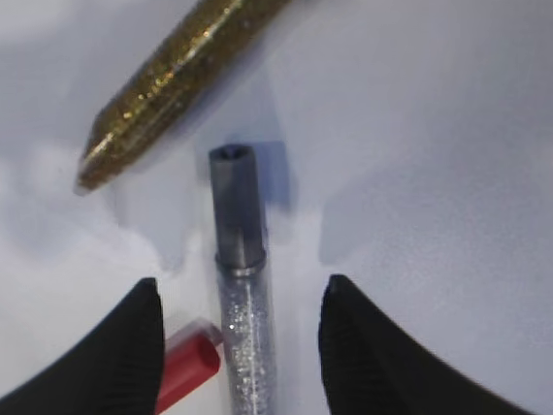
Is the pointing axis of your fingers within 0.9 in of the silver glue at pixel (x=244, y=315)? yes
